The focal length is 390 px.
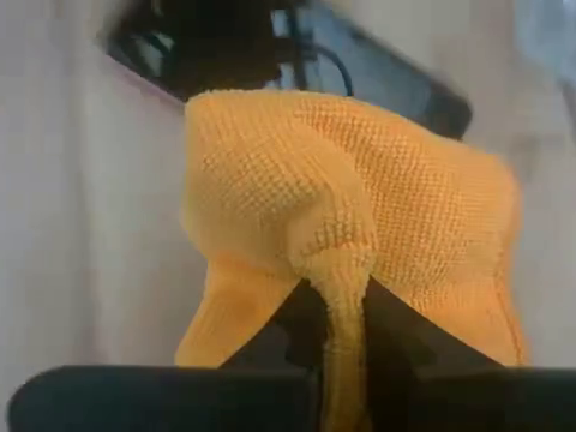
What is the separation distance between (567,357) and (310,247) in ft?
0.476

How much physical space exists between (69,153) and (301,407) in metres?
0.150

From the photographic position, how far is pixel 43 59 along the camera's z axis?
15.6 cm

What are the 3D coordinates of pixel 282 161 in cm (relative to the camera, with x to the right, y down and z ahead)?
(-0.1, -1.3, 9.3)

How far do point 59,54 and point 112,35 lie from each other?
0.87 inches

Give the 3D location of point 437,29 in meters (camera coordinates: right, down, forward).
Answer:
(0.070, -0.087, 0.179)

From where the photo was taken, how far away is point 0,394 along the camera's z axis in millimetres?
136

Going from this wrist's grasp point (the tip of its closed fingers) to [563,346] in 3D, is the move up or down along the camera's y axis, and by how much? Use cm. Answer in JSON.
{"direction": "down", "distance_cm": 3.7}

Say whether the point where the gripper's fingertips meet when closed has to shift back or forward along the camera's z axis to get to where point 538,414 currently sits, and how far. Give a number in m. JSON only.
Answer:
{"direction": "back", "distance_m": 0.074}

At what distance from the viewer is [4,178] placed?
5.80 inches

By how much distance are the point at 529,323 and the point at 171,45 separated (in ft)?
0.627

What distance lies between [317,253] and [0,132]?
0.451ft

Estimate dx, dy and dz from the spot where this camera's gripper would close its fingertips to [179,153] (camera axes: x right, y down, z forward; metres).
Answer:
(-0.056, -0.044, 0.047)

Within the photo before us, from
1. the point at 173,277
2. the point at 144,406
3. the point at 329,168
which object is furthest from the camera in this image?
the point at 173,277

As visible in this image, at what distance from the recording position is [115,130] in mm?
155

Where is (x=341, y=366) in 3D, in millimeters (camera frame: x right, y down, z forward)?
(11, 31, 79)

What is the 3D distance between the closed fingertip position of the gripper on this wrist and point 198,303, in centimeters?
6.3

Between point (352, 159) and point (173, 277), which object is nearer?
point (352, 159)

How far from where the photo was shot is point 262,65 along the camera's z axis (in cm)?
16.5

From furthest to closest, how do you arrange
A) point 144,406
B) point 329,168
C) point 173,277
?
1. point 173,277
2. point 329,168
3. point 144,406

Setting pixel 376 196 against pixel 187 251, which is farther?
pixel 187 251

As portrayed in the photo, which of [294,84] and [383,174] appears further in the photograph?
[294,84]

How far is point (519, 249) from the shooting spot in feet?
0.547

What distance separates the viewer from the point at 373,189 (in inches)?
3.81

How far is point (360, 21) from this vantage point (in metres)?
0.175

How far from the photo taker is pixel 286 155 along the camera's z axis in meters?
0.094

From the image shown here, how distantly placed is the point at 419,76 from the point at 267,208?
0.120m
